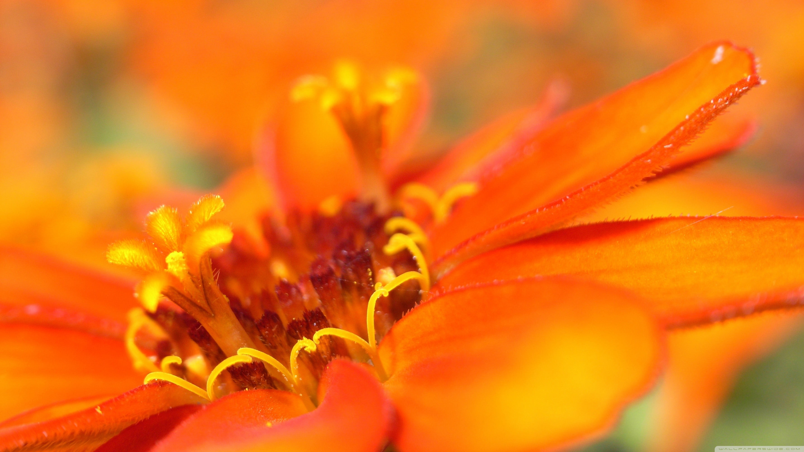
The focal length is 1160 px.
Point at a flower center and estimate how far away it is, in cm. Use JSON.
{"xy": [283, 305], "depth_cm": 5.0}
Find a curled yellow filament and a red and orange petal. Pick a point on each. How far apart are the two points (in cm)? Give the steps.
Curled yellow filament: at (356, 341), depth ≈ 4.4 cm
Red and orange petal: at (595, 154), depth ≈ 4.8 cm
Difference in the image plane ≈ 1.2 cm
Depth difference = 4.8 − 4.4 = 0.4 cm
Straight-line distance = √(difference in the image plane² + depth difference²) = √(1.2² + 0.4²) = 1.3 cm
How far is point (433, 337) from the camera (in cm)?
4.1
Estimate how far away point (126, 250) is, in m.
0.044
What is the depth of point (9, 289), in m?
0.053
